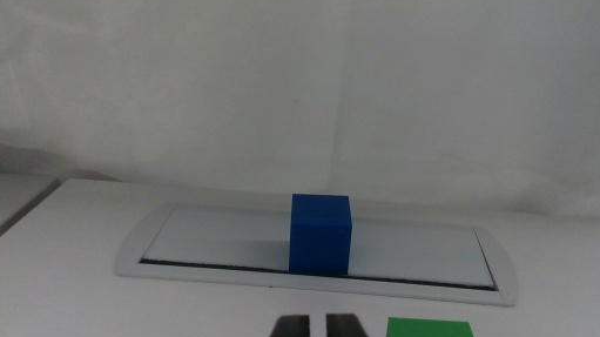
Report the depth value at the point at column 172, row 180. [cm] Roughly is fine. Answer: The depth is 58 centimetres.
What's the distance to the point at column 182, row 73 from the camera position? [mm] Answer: It's roughly 520 millimetres from the lens.
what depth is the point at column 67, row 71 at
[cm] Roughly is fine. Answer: Somewhere near 54 centimetres.
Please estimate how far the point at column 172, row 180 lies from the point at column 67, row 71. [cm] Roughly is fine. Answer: Best guess: 15 centimetres.
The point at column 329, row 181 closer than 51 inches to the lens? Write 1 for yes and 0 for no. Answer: 1
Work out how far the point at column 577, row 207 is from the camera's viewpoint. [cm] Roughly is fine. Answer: The camera is 54 centimetres from the point at column 577, row 207.
